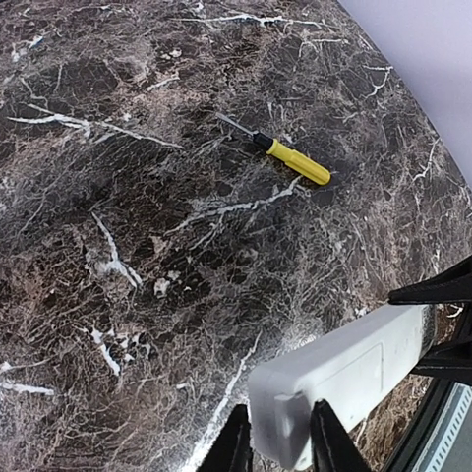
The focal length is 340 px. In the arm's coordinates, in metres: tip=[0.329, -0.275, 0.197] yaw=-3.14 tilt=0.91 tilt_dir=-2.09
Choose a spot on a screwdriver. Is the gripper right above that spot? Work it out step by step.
Screwdriver: pixel (289, 156)
Spot straight below the gripper: (281, 416)
Offset right in the picture ≈ 0.119 m
Offset up in the picture ≈ 0.219 m
Picture right, in the arm's axes = (cos(yaw), sin(yaw)) = (cos(-3.14), sin(-3.14)) = (-1.000, -0.002)
Picture up, in the arm's axes = (-sin(yaw), cos(yaw)) = (0.002, -1.000)
Move = offset right × picture right + offset up × picture up = 0.119 × (-1.000, -0.002) + 0.219 × (0.002, -1.000) = (-0.119, -0.219) m
Target = tip + move = (0.329, -0.275) + (-0.119, -0.219) = (0.210, -0.494) m
Distance to move = √((-0.119)² + (-0.219)²) = 0.249 m
Lined up (within 0.02 m)? 0.249 ≥ 0.02, so no
